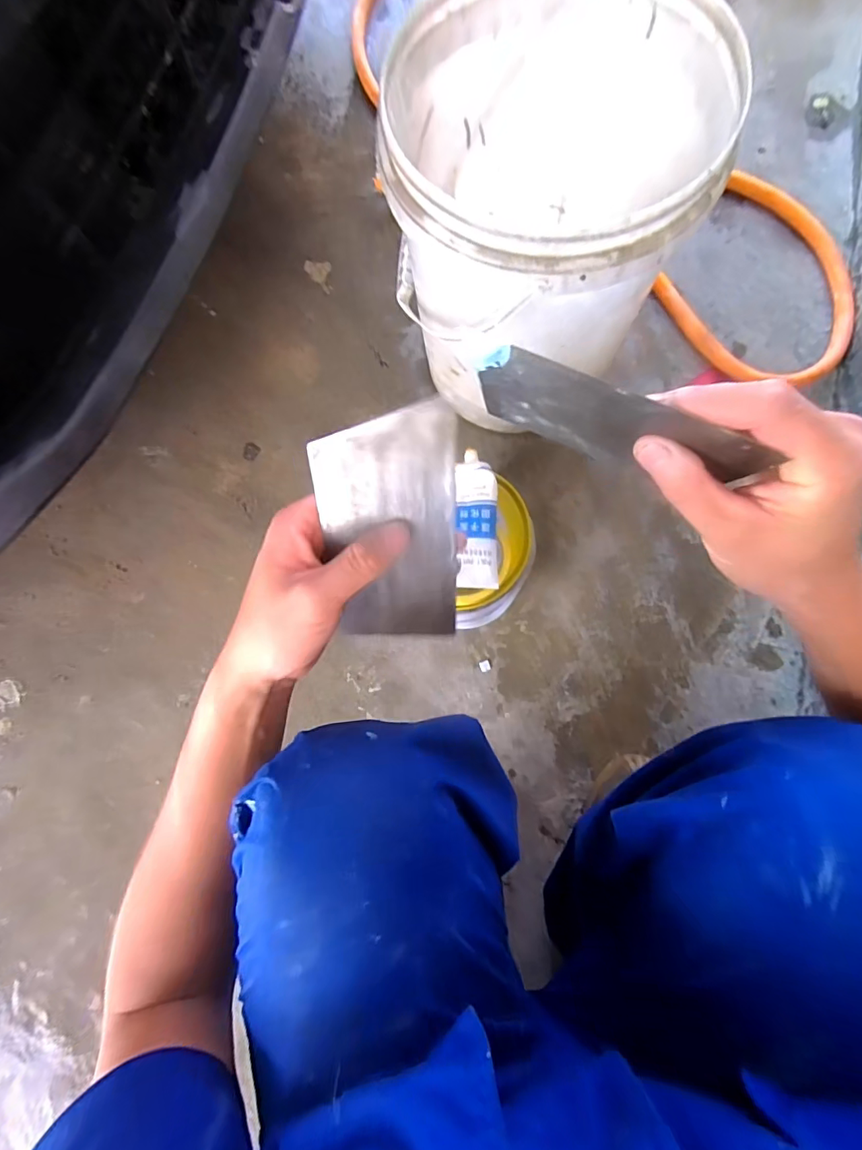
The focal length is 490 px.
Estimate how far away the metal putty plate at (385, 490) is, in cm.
27.7
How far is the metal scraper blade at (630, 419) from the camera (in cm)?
23.5
